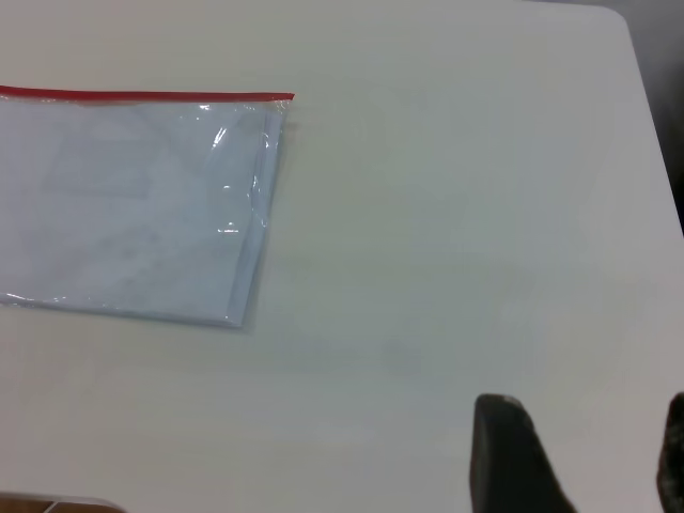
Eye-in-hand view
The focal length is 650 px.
Prompt: Check which of the surface at (356, 87) and the surface at (150, 230) is farther from the camera.
Response: That's the surface at (356, 87).

Prompt: How far does the camera sit from the surface at (22, 113)?
Response: 622 millimetres, roughly.

Prompt: Less than 2000 millimetres between the lens and the surface at (548, 33)?
Response: Yes

Prompt: Please tell me the depth of the surface at (242, 55) as seen from the camera.
Response: It's roughly 669 millimetres from the lens.

